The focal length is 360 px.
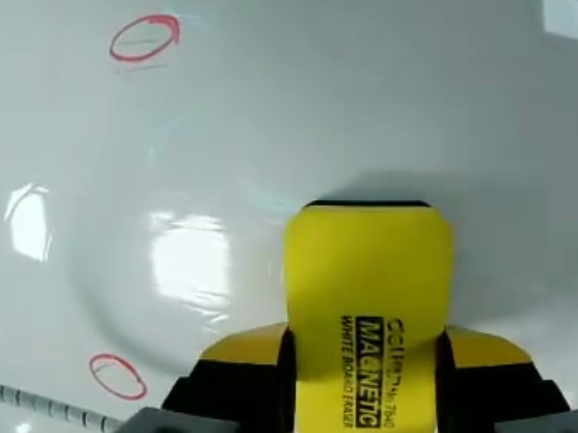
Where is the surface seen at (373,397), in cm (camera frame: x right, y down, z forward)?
(2.2, 5.5, 9.6)

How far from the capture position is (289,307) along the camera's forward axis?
0.100 m

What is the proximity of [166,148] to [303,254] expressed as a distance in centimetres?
7.8

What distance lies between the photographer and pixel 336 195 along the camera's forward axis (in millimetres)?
126

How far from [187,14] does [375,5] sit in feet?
0.256

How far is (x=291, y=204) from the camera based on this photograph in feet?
0.429

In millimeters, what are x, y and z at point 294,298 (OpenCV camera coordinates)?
(1, 23, 99)

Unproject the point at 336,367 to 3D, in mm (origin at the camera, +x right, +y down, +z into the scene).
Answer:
(12, 44, 98)

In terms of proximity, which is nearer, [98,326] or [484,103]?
[484,103]

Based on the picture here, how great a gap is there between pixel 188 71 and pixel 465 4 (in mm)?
111

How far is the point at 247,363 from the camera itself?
0.085 m

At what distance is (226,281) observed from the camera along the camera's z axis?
0.465ft

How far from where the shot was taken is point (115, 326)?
16.2 cm

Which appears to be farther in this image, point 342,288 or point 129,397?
point 129,397

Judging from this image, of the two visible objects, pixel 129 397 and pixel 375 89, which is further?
pixel 129 397

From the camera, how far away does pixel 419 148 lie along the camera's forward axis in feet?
0.383

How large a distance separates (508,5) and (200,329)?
0.595 feet

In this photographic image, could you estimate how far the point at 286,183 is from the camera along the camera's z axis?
130 millimetres

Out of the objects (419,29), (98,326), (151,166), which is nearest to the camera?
(419,29)

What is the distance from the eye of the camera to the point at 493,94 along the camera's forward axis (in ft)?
0.352

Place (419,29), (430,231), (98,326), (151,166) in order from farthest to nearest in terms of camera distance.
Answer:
1. (98,326)
2. (151,166)
3. (419,29)
4. (430,231)

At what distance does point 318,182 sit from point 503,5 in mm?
98
